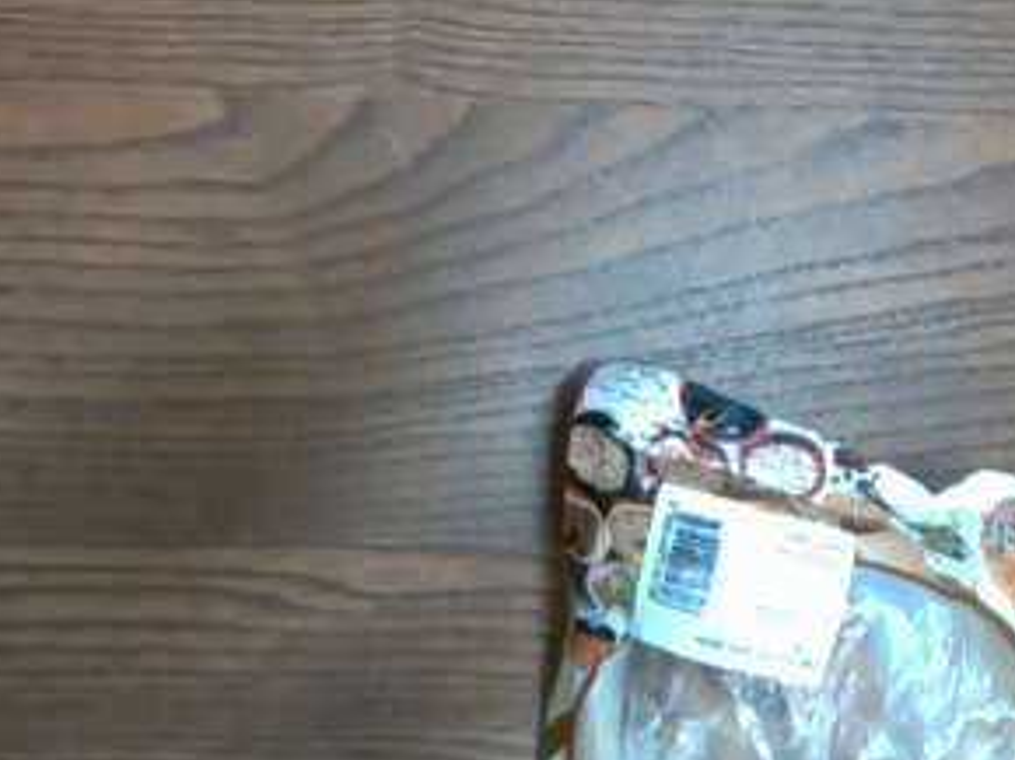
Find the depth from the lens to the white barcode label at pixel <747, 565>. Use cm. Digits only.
27.0
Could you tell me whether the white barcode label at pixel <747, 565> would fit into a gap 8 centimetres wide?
yes
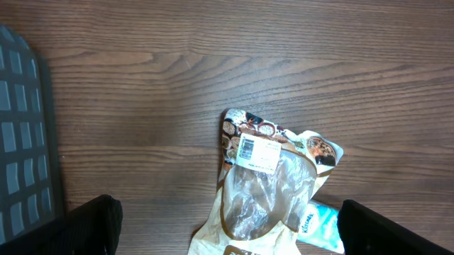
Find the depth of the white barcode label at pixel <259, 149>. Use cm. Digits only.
27.1
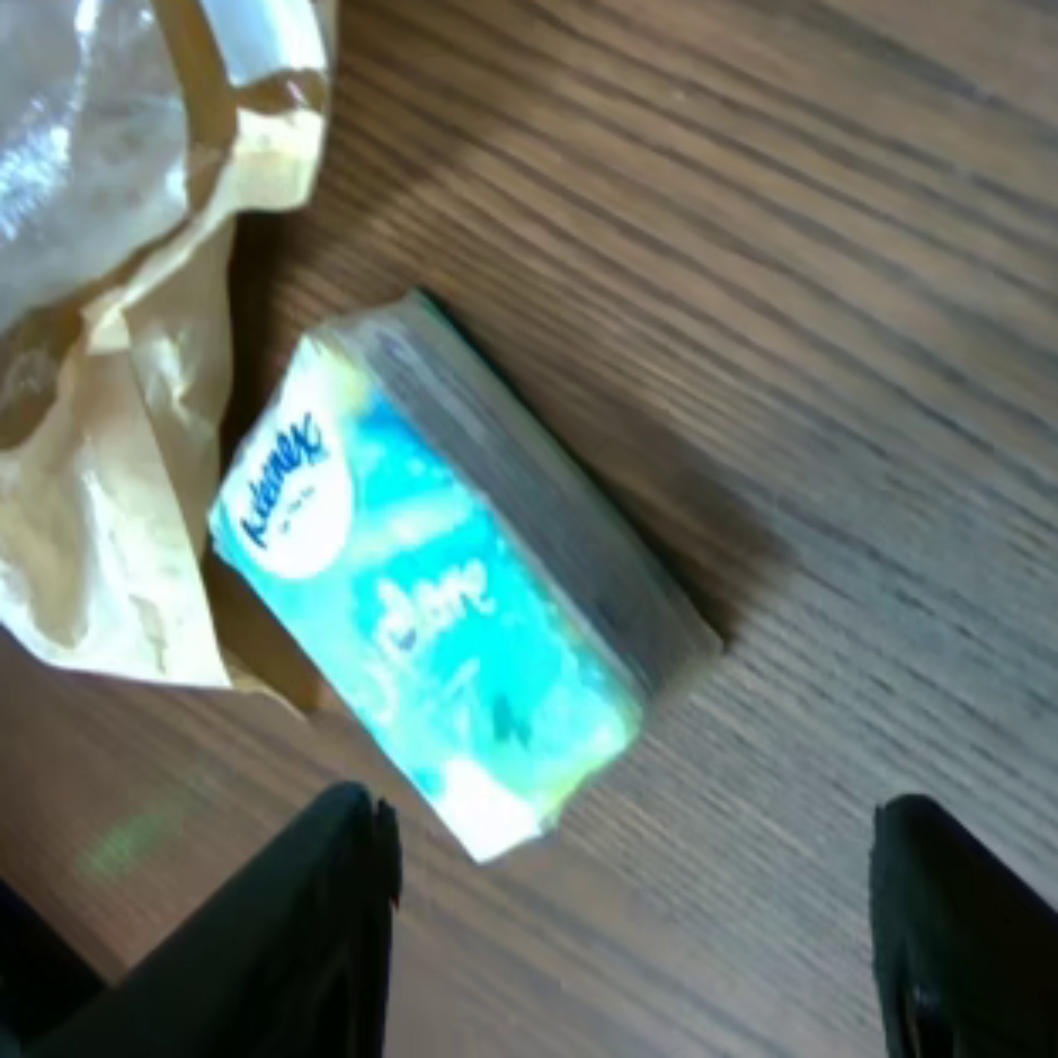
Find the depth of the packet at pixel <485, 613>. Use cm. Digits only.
15.3
